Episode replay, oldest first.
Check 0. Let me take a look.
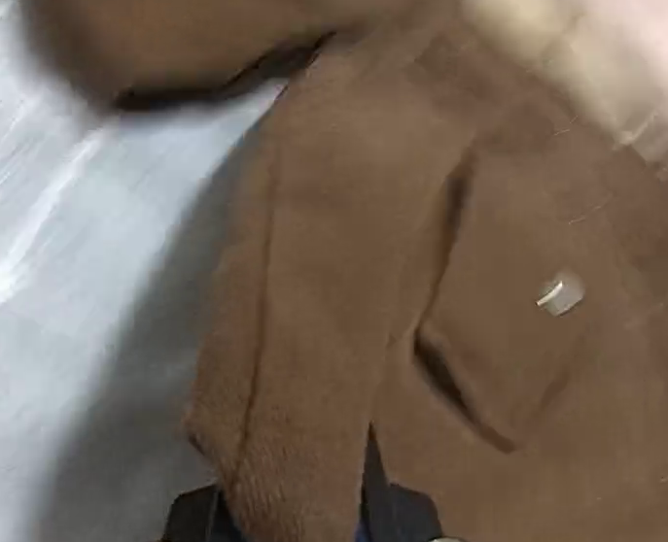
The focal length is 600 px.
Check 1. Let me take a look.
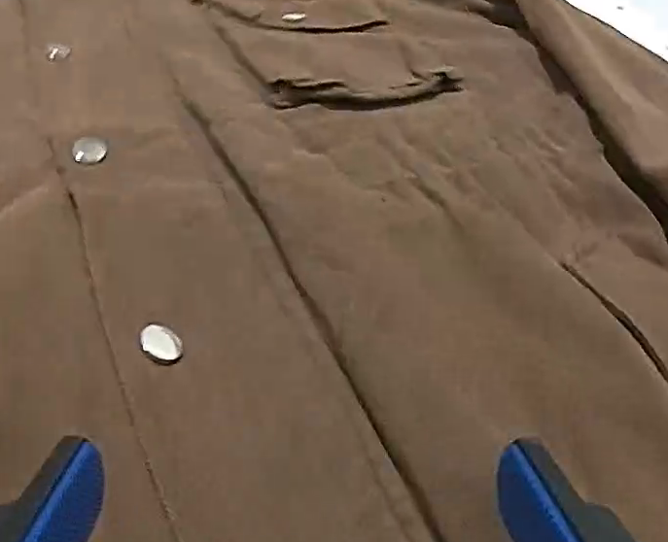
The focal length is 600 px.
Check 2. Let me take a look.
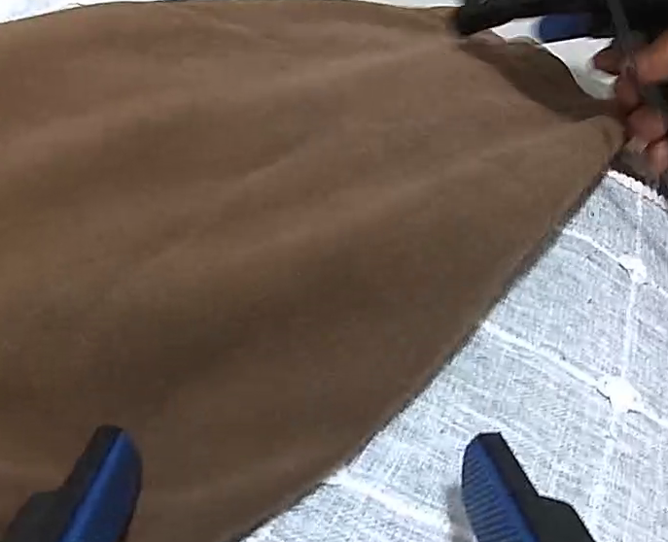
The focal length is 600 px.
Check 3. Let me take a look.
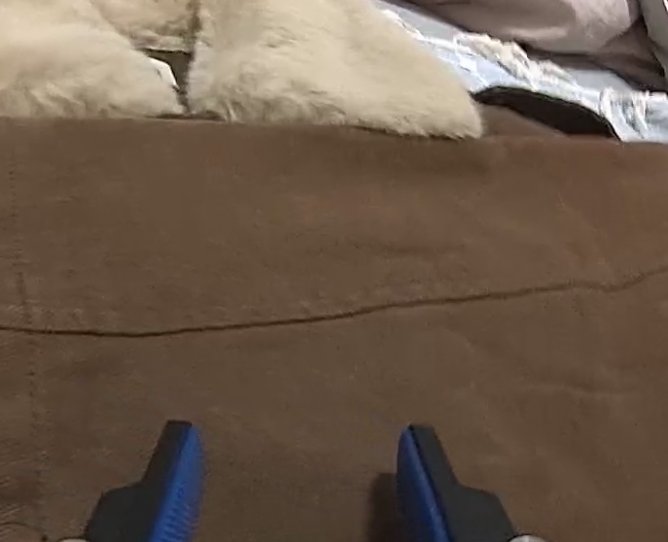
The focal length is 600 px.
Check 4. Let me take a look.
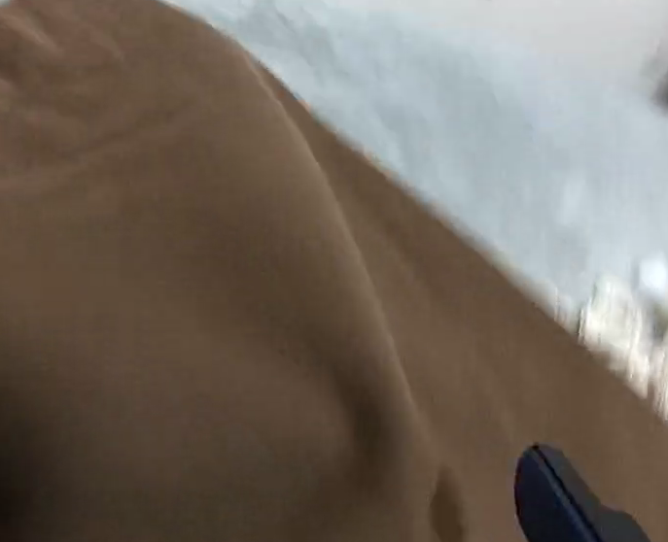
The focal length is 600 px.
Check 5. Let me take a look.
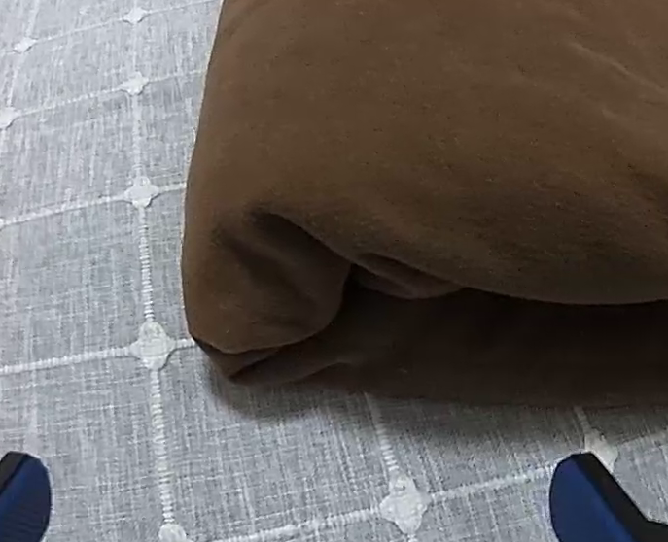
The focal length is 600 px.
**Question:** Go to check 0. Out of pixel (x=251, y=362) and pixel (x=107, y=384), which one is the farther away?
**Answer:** That's pixel (x=107, y=384).

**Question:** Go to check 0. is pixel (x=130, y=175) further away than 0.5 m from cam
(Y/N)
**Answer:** N

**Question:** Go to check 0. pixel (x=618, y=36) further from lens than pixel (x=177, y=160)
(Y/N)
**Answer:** Y

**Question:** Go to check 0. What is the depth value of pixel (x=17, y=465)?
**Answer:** It's 0.129 m away.

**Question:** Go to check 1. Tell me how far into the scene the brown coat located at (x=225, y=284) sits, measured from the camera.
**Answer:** It's 0.194 m away.

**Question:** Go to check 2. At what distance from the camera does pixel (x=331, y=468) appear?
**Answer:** That's 0.124 m.

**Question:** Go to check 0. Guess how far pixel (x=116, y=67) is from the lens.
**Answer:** About 0.201 m from the camera.

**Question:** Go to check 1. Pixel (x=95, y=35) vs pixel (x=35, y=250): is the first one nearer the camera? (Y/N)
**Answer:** N

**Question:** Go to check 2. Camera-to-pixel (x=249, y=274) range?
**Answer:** Depth: 0.143 m.

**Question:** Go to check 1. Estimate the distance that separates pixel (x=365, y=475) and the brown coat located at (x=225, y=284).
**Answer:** I get 0.077 m.

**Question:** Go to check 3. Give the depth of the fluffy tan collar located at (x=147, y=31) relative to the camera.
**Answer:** That's 0.211 m.

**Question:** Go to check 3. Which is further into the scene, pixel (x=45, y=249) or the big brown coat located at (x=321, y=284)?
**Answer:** My answer is the big brown coat located at (x=321, y=284).

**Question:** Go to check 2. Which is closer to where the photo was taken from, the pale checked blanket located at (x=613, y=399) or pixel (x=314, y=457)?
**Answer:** Pixel (x=314, y=457) is nearer the lens.

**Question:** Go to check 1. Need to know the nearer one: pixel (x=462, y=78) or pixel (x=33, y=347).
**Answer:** It's pixel (x=33, y=347).

